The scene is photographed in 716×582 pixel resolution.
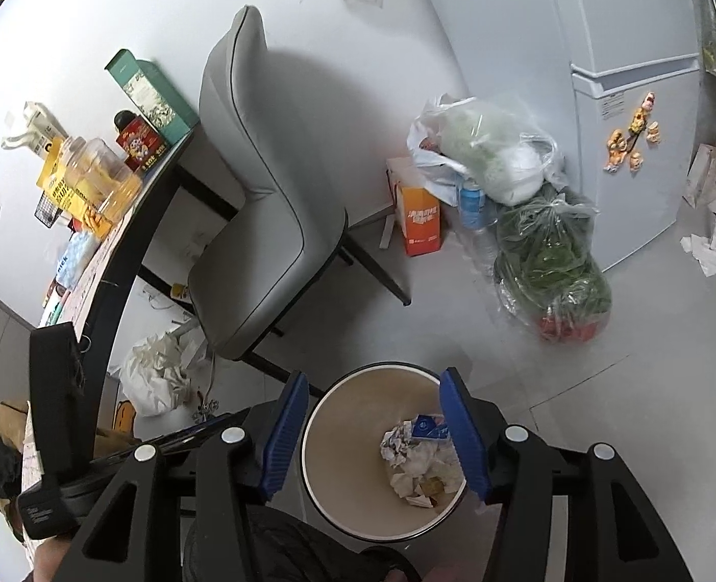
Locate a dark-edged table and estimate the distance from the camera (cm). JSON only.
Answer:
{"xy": [132, 230], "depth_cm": 41.0}

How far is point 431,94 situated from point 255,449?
97.7cm

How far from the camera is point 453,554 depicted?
20.27 inches

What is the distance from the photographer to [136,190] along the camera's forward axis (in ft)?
1.63

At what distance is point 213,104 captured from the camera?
65.6 centimetres

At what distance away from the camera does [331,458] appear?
1.411ft

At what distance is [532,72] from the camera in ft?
1.36

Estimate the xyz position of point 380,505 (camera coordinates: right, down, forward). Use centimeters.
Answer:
(3.4, 35.2, 42.9)

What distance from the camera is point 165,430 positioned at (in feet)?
3.89

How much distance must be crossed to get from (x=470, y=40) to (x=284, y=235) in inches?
25.30

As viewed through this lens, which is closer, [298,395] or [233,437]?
[233,437]

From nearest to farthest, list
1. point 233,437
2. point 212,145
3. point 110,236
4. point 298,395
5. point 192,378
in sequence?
1. point 233,437
2. point 298,395
3. point 110,236
4. point 212,145
5. point 192,378

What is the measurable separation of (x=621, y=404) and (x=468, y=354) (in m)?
0.44

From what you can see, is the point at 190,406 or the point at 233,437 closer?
the point at 233,437

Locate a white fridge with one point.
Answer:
(637, 159)

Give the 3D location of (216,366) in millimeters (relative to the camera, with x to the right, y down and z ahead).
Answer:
(-624, 329, 1248)

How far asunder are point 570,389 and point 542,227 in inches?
15.53

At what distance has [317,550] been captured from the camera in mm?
287

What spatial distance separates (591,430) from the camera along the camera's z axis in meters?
0.52
